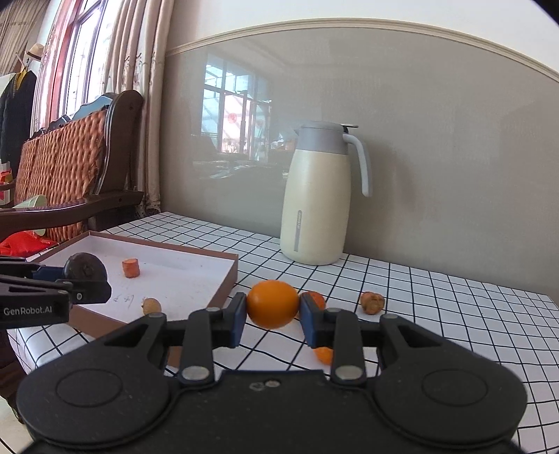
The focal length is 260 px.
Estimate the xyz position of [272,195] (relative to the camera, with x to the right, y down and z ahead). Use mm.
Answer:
(-4, -107, 651)

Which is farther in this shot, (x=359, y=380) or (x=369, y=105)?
(x=369, y=105)

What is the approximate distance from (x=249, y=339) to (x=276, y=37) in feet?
2.223

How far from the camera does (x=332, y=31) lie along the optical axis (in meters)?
0.468

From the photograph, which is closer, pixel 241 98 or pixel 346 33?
pixel 346 33

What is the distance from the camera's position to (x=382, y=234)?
1.828 ft

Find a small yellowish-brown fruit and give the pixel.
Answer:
(152, 306)

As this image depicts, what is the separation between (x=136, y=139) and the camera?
2.370 feet

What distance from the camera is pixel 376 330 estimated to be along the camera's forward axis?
0.087 metres

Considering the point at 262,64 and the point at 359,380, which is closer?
the point at 359,380

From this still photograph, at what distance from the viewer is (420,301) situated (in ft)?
1.270

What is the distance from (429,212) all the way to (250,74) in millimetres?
554

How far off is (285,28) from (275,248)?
56.2 cm

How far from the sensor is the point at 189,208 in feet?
2.568

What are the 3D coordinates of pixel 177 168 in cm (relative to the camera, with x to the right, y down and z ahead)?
(-30.6, -22.0, 76.7)

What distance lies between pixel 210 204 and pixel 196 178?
0.090 m

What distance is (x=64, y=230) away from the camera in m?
0.696

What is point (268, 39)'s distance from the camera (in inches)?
21.15
